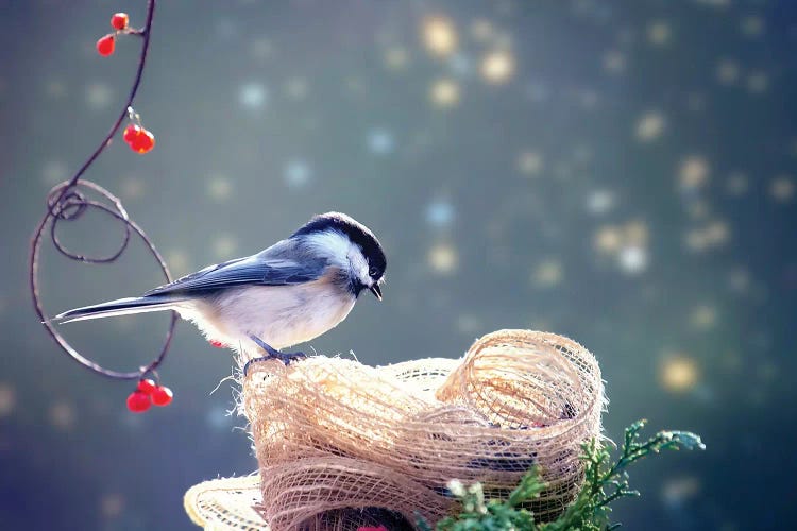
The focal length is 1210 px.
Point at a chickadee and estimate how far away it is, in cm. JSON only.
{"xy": [270, 289], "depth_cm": 44.2}
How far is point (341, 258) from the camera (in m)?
0.452
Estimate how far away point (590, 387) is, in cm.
37.6
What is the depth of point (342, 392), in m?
0.365
